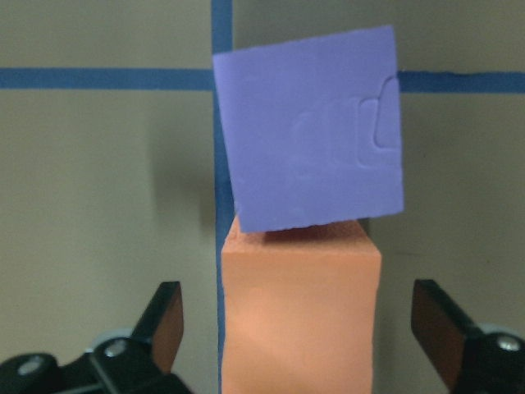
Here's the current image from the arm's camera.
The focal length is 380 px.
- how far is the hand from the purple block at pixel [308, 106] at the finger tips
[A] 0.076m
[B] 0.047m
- [A] 0.076m
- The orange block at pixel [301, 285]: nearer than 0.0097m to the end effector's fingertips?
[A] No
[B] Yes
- [A] No
